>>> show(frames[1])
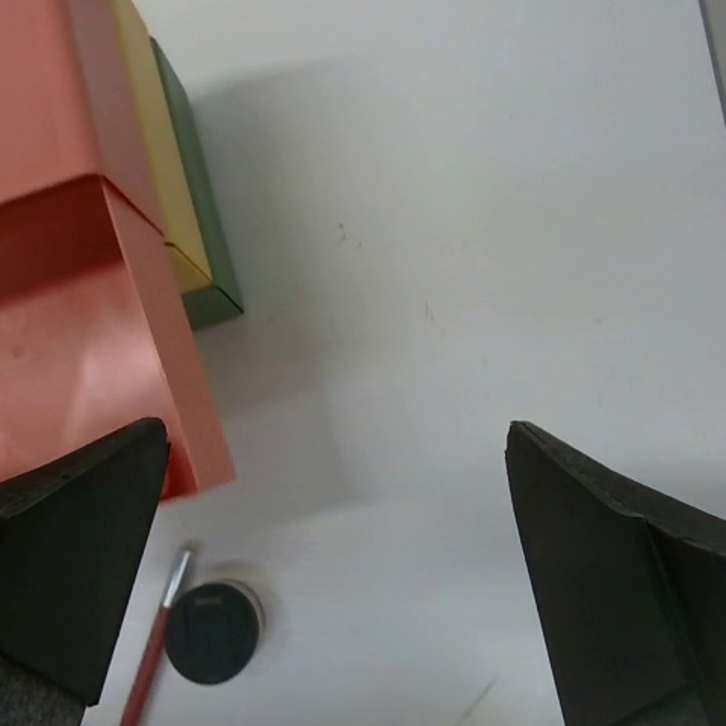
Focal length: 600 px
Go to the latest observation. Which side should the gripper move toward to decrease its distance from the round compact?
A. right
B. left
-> B
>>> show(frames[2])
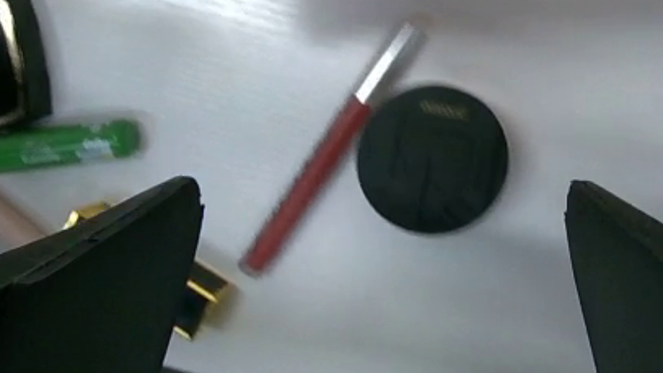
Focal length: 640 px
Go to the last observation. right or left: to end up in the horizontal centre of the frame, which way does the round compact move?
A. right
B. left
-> B
